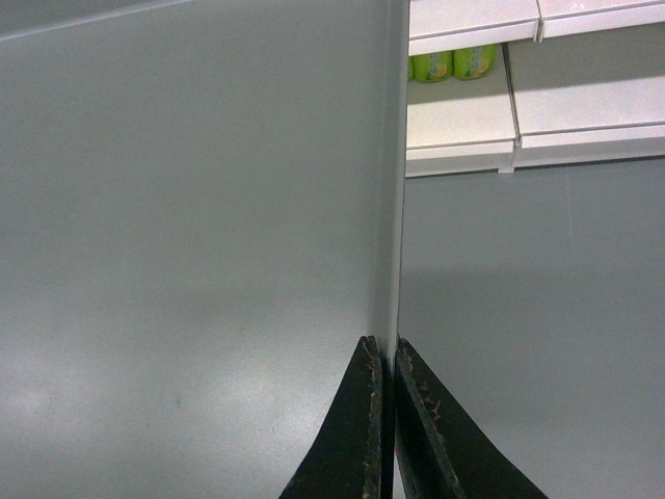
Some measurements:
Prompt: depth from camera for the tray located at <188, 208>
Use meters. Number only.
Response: 0.139

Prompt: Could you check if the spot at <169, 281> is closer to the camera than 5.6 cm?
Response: no

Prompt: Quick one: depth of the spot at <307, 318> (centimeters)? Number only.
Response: 11.3

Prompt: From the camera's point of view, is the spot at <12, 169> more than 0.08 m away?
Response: yes

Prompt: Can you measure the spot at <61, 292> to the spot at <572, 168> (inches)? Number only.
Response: 43.7

